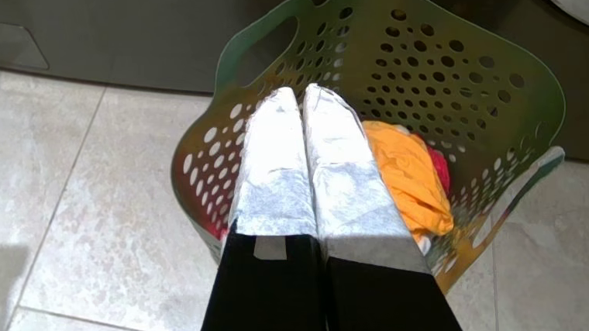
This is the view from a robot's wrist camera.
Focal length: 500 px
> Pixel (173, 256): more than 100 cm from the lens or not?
no
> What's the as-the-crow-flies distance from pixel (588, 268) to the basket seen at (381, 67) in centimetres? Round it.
44 cm
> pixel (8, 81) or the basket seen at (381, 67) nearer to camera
the basket seen at (381, 67)
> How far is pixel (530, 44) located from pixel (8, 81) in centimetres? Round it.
85 cm
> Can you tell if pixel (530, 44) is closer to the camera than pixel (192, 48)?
yes
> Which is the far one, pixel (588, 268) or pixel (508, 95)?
pixel (588, 268)
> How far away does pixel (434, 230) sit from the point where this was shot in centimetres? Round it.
64 cm
